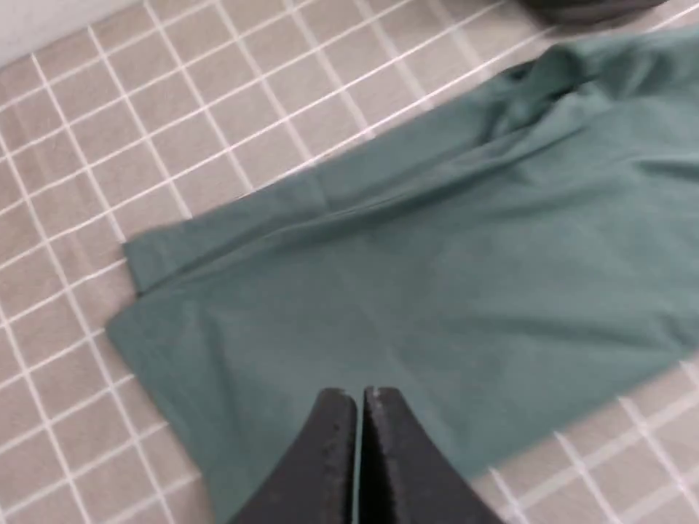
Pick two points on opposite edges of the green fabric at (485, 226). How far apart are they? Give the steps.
Actual size ~ 23.2 cm
Edges: (432, 110), (573, 419)
Size in pixels = sqrt((573 - 432)**2 + (419 - 110)**2) = 340 px
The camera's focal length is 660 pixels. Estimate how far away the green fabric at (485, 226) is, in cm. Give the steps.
Distance = focal length * actual size / size in pixels = 660 * 23.2 / 340 = 45.0 cm
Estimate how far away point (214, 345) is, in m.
0.440
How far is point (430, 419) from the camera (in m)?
0.424
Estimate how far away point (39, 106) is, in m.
0.478
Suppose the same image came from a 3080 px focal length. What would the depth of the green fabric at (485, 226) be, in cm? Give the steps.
Distance = focal length * actual size / size in pixels = 3080 * 23.2 / 340 = 210.2 cm
